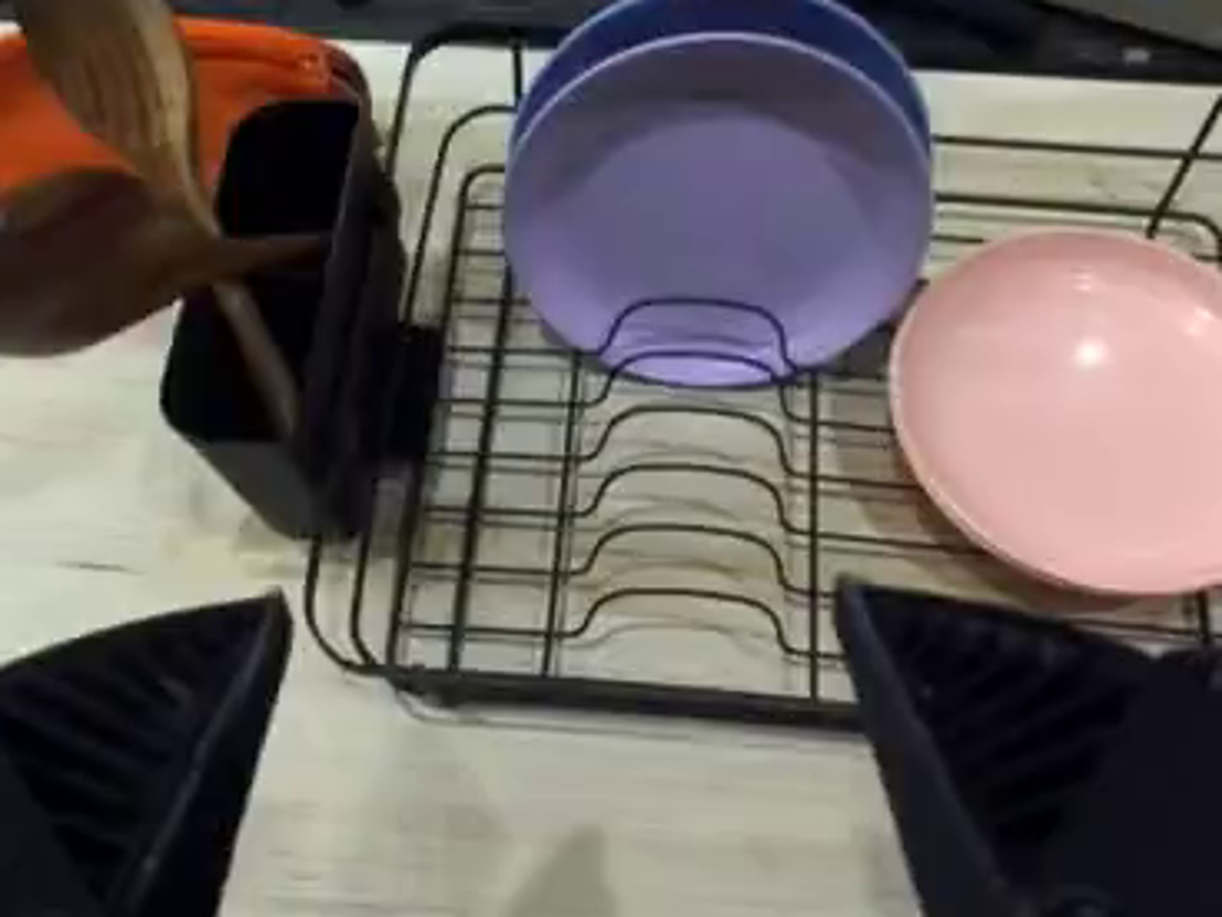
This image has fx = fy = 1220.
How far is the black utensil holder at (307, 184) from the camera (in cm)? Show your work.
Real size ~ 16.3 cm
Opposite edges: (266, 520), (367, 114)
Size in pixels = sqrt((367 - 266)**2 + (520 - 114)**2) = 418 px
Distance from the camera = focal length * real size / size in pixels = 1220 * 16.3 / 418 = 47.6 cm
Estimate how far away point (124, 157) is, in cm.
43.3
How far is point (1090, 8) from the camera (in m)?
1.512
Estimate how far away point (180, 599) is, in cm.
52.5
